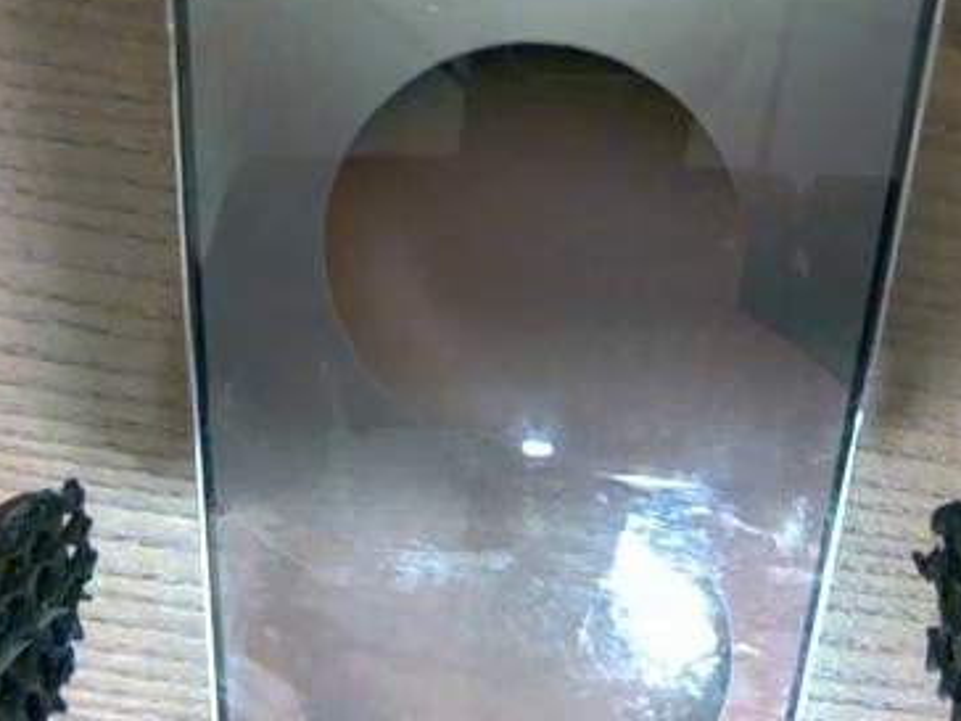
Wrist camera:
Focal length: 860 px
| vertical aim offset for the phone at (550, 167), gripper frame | Up 3.9 cm. |
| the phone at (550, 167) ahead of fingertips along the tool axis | 1.5 cm. |
